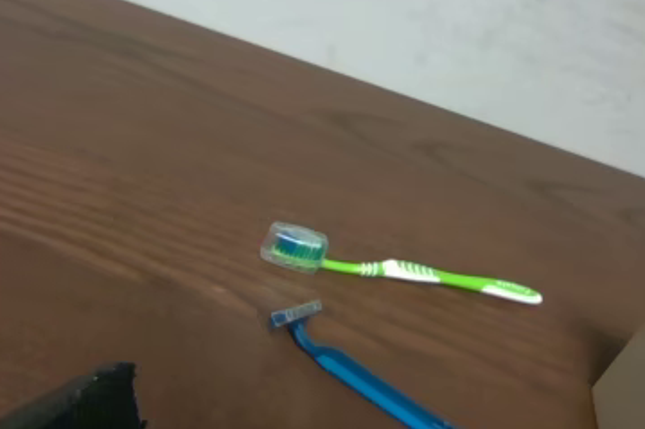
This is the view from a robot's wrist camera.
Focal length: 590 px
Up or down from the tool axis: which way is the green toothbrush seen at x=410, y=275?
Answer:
down
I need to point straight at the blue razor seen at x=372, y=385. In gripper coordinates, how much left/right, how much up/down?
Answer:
left 1.6 centimeters, down 14.6 centimeters
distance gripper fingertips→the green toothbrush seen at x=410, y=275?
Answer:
28.0 centimeters
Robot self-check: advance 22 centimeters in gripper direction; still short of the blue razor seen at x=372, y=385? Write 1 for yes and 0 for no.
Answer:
0
